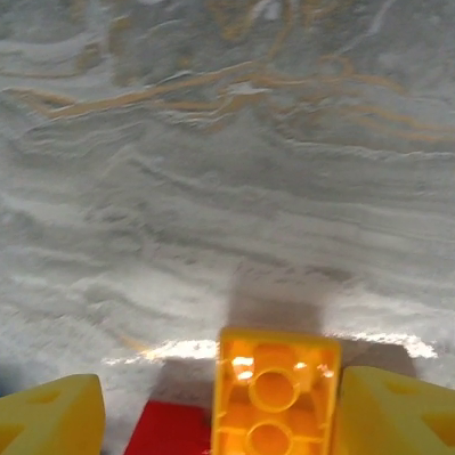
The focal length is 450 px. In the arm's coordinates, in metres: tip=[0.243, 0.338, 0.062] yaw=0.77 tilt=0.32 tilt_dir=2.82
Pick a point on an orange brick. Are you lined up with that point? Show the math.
Orange brick: pixel (273, 416)
Spot straight below the gripper: (235, 343)
Error right in the picture: about 0.010 m
Error up in the picture: about -0.022 m
Picture right, in the arm's axes = (cos(yaw), sin(yaw)) = (cos(0.77), sin(0.77)) = (0.718, 0.696)
Picture up, in the arm's axes = (-sin(yaw), cos(yaw)) = (-0.696, 0.718)
Move = error right * picture right + error up * picture up = 0.010 * (0.718, 0.696) + (-0.022) * (-0.696, 0.718) = (0.022, -0.009) m
Target = tip + move = (0.243, 0.338) + (0.022, -0.009) = (0.265, 0.329) m
Length of the move = sqrt(0.022^2 + (-0.009)^2) = 0.024 m
Lined up (within 0.02 m)? 0.024 >= 0.02, so no
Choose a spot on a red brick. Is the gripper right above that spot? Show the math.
Red brick: pixel (164, 445)
Spot straight below the gripper: (235, 343)
Error right in the picture: about -0.021 m
Error up in the picture: about -0.034 m
Picture right, in the arm's axes = (cos(yaw), sin(yaw)) = (cos(0.77), sin(0.77)) = (0.718, 0.696)
Picture up, in the arm's axes = (-sin(yaw), cos(yaw)) = (-0.696, 0.718)
Move = error right * picture right + error up * picture up = -0.021 * (0.718, 0.696) + (-0.034) * (-0.696, 0.718) = (0.009, -0.039) m
Target = tip + move = (0.243, 0.338) + (0.009, -0.039) = (0.252, 0.299) m
Length of the move = sqrt(0.009^2 + (-0.039)^2) = 0.040 m
Lined up (within 0.02 m)? 0.040 >= 0.02, so no
